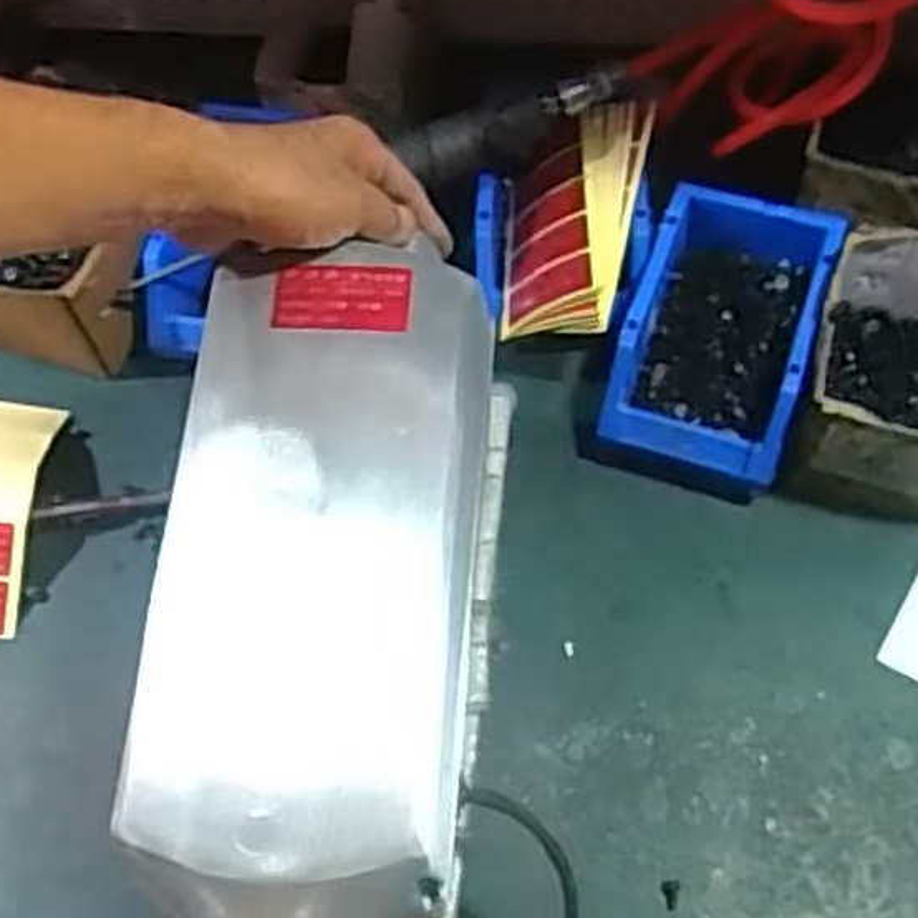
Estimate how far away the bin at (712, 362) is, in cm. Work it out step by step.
Edge pixels: (755, 198), (671, 480)
Real size ≈ 19.4 cm
Size in the image = sqrt((755 - 671)^2 + (480 - 198)^2) = 294 px
Focal length ≈ 1130 px
Depth = focal length * real size / size in the image = 1130 * 19.4 / 294 = 74.6 cm
